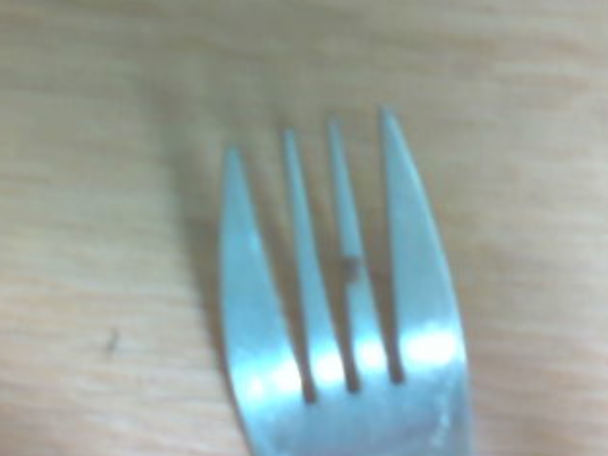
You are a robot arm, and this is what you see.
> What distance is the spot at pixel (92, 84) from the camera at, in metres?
0.140 metres
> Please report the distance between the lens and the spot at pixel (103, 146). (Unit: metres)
0.141 metres
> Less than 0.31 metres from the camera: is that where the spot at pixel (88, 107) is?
yes
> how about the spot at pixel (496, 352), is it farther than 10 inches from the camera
no
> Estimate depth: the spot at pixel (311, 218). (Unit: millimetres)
144 millimetres
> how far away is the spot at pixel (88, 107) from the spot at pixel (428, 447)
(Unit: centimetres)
5.8 centimetres
